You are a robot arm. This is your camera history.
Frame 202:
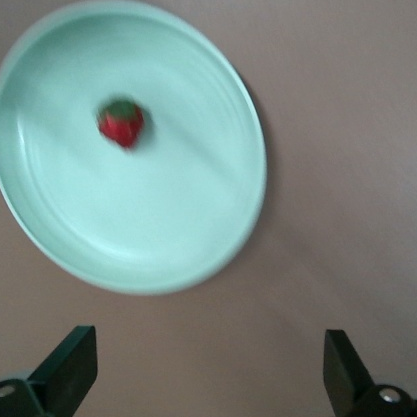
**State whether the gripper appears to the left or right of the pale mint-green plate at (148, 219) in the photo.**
Right.

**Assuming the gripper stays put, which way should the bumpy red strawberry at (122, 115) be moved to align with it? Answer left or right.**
Right.

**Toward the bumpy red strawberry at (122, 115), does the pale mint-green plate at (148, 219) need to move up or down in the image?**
Up.

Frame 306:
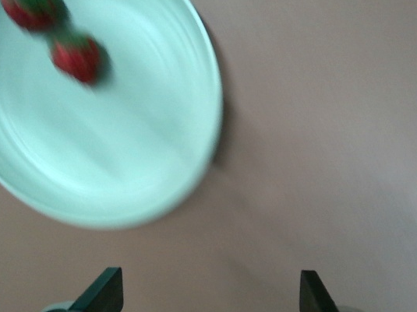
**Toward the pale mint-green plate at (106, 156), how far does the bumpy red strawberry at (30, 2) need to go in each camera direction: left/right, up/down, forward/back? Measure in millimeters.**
Right 36 millimetres, then down 102 millimetres, then forward 39 millimetres.

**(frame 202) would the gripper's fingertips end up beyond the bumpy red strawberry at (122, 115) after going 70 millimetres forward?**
No.

